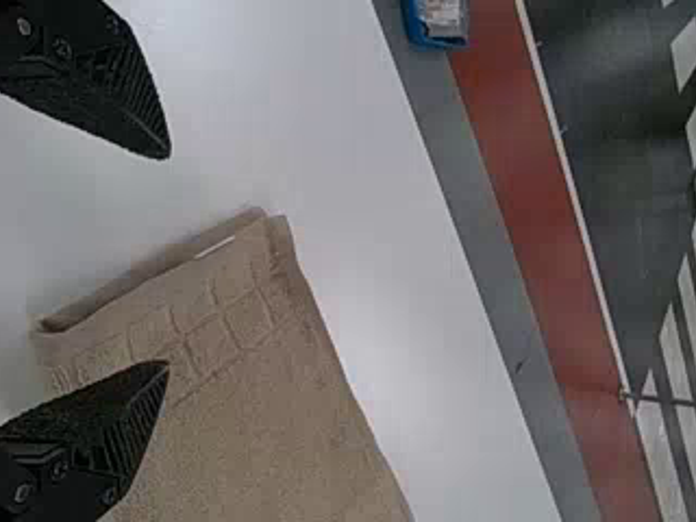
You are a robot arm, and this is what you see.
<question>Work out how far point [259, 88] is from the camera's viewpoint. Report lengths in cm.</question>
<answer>about 32.9 centimetres</answer>
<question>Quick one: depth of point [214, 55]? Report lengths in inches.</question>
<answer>about 12.0 inches</answer>
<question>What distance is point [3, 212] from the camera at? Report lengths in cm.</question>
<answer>about 22.4 centimetres</answer>
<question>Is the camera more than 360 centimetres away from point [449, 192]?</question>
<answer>no</answer>
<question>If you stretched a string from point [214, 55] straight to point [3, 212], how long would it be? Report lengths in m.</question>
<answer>about 0.158 metres</answer>
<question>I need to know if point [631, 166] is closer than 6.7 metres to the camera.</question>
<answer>yes</answer>
